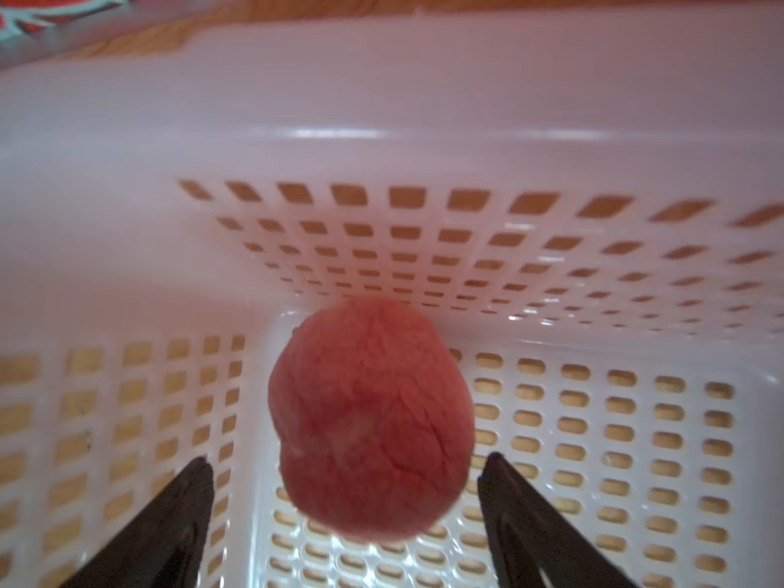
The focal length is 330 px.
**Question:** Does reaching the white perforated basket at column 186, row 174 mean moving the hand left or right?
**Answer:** Left.

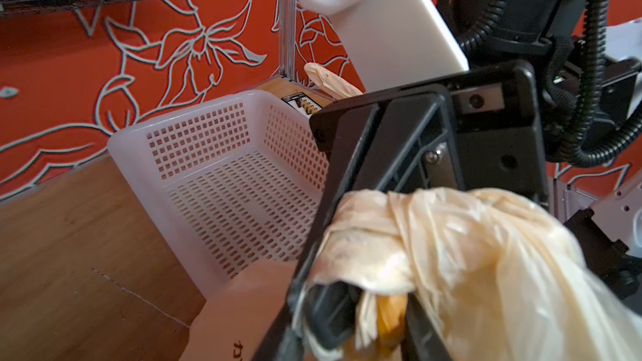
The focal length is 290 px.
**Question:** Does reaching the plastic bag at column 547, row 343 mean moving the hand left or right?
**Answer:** Right.

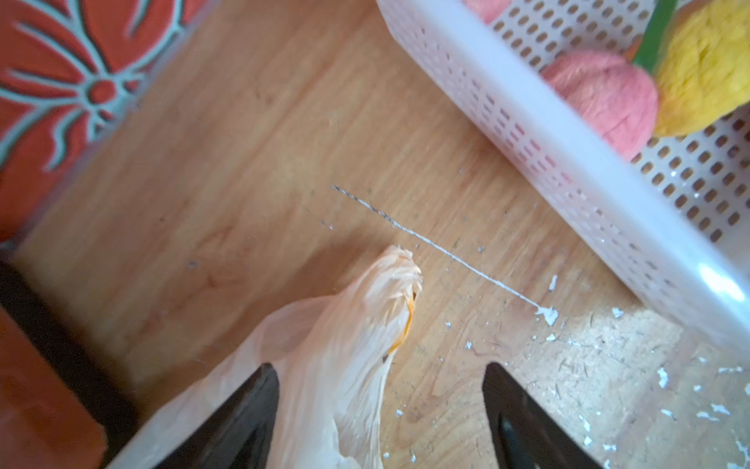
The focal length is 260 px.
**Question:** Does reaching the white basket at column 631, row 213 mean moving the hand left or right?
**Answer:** Right.

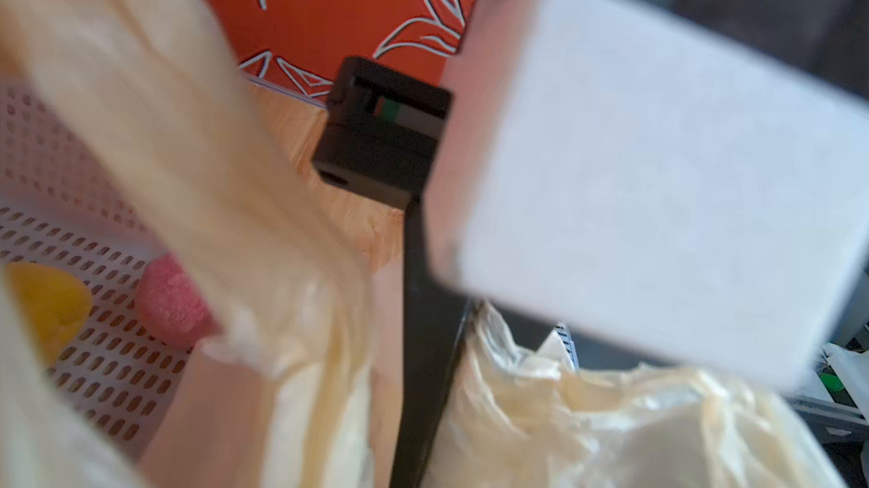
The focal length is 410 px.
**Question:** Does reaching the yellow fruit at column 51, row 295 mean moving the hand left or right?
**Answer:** Left.

